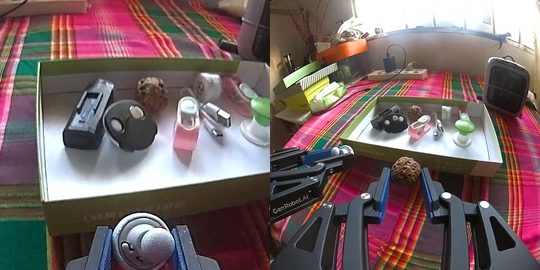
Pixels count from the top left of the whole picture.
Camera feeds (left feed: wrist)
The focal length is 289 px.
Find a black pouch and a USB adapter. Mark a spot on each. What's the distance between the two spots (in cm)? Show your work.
Black pouch: pixel (129, 126), depth: about 21.0 cm
USB adapter: pixel (216, 119), depth: about 24.4 cm
Offset across the image: about 7.5 cm
Depth offset = 24.4 - 21.0 = 3.4 cm
Straight-line distance = sqrt(offset across the image^2 + depth offset^2) = sqrt(7.5^2 + 3.4^2) = 8.2 cm
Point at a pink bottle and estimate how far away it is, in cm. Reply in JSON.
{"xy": [186, 126], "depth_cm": 22.1}
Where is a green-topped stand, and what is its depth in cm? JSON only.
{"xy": [263, 119], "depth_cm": 23.5}
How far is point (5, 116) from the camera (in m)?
0.228
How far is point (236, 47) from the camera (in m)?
0.380
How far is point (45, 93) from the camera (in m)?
0.249
